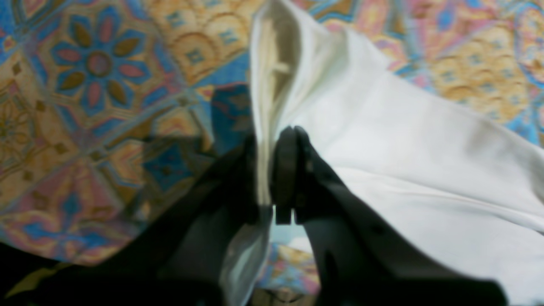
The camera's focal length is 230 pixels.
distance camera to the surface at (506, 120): 0.206 meters.
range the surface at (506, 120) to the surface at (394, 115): 0.120 meters.
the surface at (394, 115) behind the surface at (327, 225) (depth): 0.100 meters.
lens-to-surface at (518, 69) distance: 0.200 meters.
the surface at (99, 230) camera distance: 0.184 meters.
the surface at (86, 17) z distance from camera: 0.166 meters.
